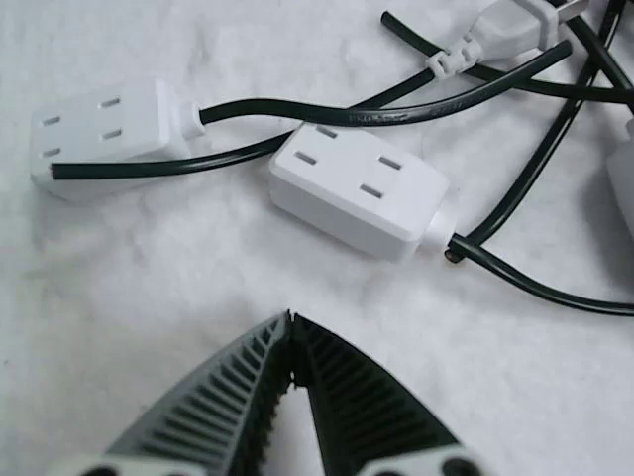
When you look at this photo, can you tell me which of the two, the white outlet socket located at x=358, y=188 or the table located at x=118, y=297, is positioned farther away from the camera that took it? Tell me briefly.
Probably the table.

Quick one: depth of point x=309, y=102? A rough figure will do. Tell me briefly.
16 centimetres from the camera.

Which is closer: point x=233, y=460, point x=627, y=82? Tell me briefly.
Point x=233, y=460 is closer to the camera.

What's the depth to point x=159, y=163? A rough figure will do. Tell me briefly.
13 centimetres.

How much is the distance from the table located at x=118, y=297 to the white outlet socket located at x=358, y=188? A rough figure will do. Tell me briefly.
It comes to 9 centimetres.

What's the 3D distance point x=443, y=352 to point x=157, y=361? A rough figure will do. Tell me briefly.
About 9 centimetres.

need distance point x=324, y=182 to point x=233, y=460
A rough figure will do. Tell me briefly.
Roughly 7 centimetres in a straight line.

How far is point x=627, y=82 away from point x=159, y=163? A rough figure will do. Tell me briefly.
Looks like 15 centimetres.

